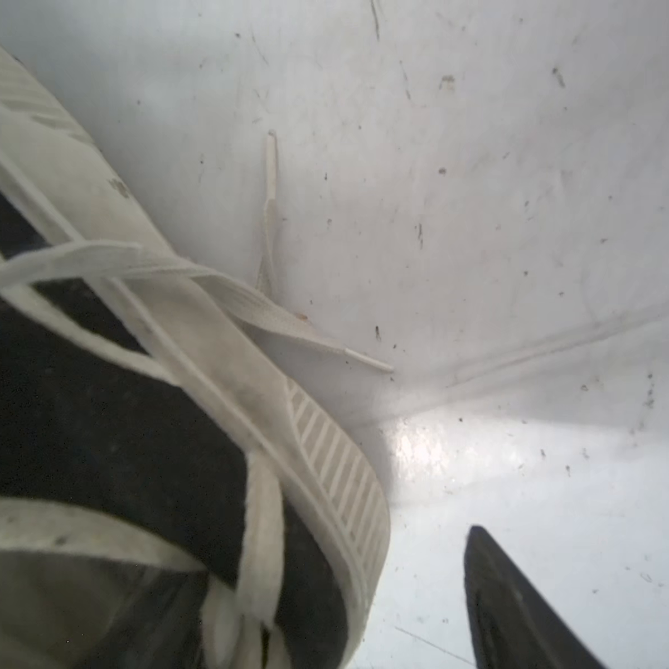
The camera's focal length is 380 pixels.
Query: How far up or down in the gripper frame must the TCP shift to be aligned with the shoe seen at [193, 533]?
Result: 0.8 inches up
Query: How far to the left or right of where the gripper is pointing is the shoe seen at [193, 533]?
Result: 1.2 inches to the left
